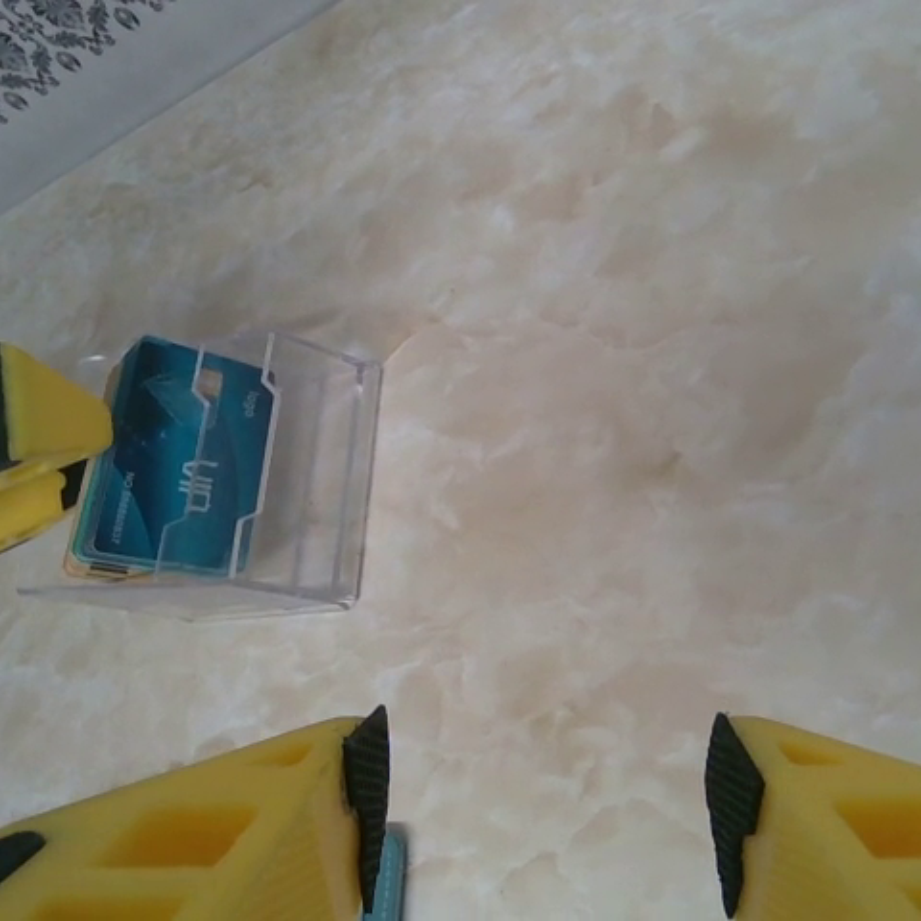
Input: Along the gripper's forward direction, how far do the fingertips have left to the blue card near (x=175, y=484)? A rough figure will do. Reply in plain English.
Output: Approx. 184 millimeters.
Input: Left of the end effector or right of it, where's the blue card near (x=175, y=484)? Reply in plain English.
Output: Easy: left.
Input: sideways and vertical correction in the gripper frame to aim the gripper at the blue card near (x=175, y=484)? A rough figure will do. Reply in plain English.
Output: Move 138 millimeters left and 56 millimeters down.
